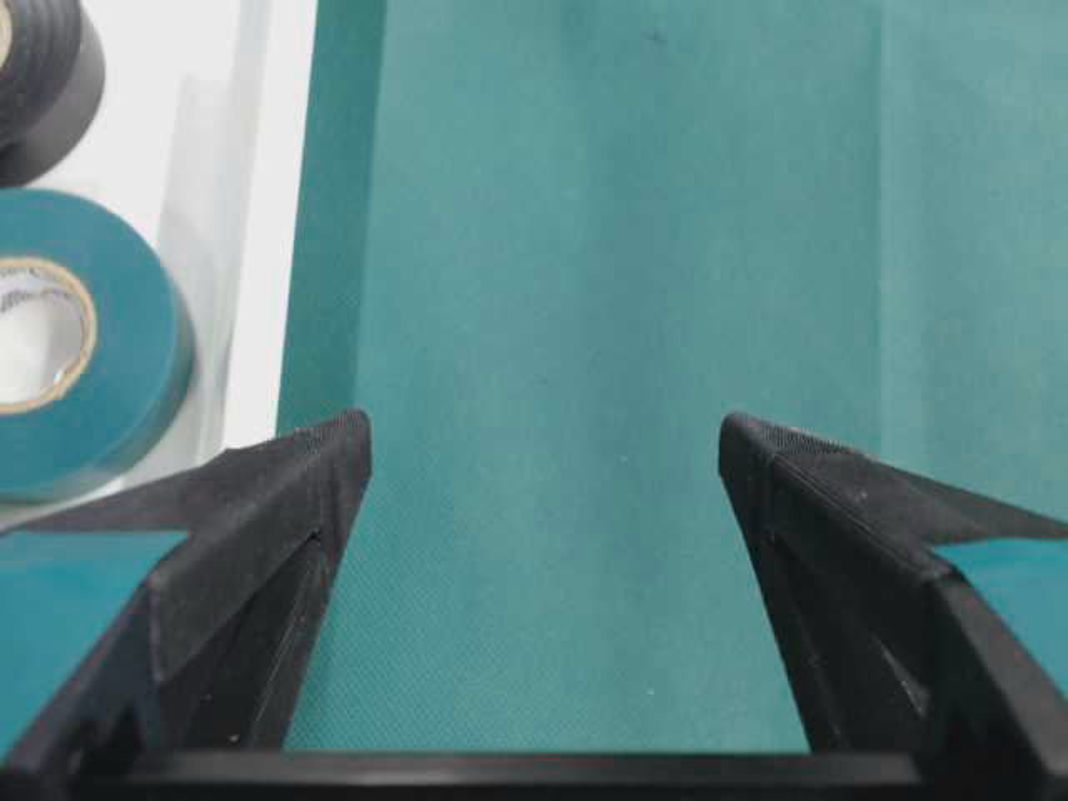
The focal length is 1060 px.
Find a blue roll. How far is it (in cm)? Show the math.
Location: (69, 441)
Endpoints: (95, 204), (95, 484)
Size in the image = 484 − 204 = 280 px
Physical size ≈ 6.6 cm
Distance from the camera = focal length × physical size ÷ size in the image = 1060 × 6.6 ÷ 280 = 25.0 cm
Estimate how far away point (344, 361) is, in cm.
26.5
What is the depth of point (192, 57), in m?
0.284
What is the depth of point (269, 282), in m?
0.225
